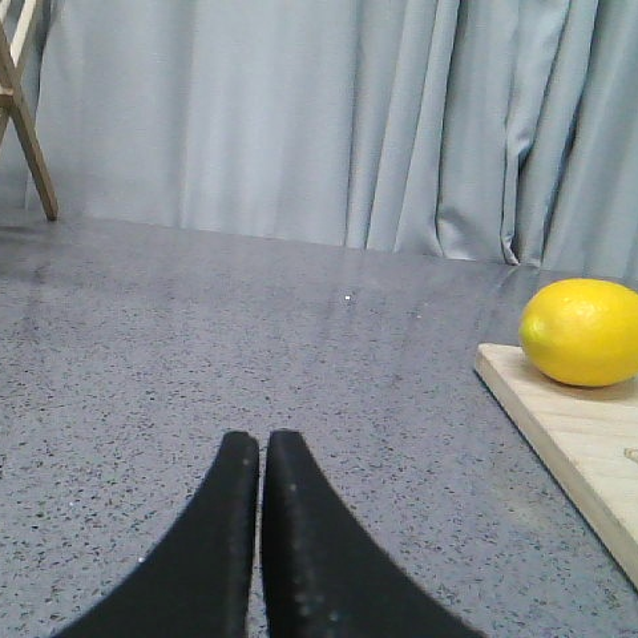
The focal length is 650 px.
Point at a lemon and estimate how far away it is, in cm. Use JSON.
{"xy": [589, 331], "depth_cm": 37.0}
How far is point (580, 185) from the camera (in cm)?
74.3
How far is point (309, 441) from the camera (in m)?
0.340
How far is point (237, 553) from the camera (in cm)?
7.7
